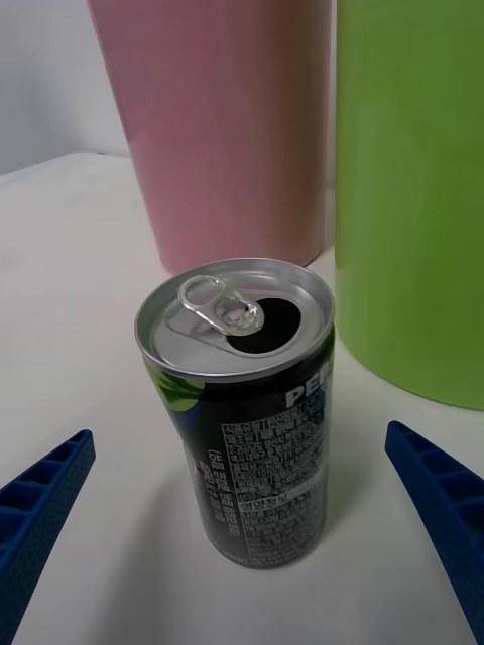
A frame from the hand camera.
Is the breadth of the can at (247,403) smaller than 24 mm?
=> no
